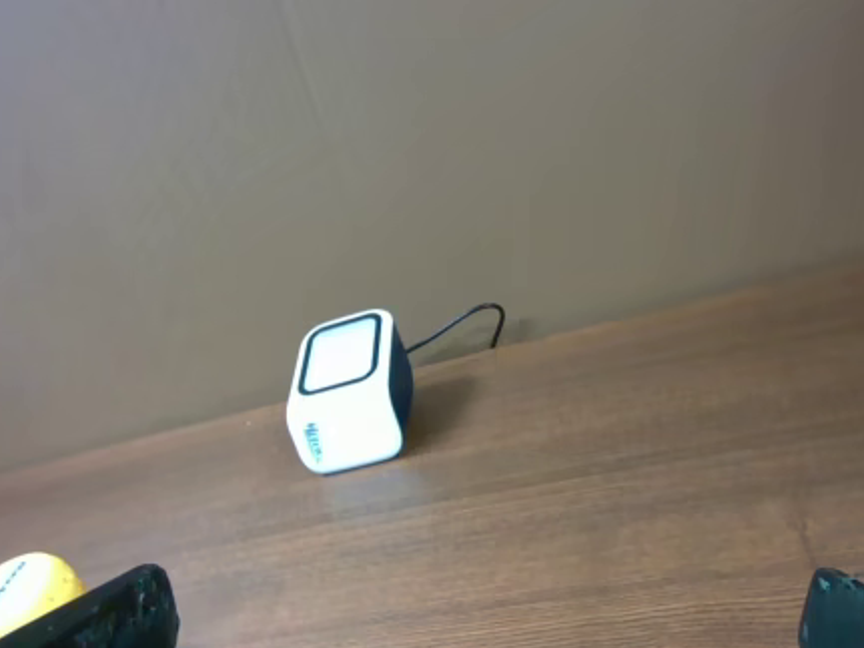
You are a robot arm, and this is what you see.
the white barcode scanner at [355, 382] width (meters): 0.104
the round yellow container at [29, 584] compared to the white barcode scanner at [355, 382], nearer: round yellow container
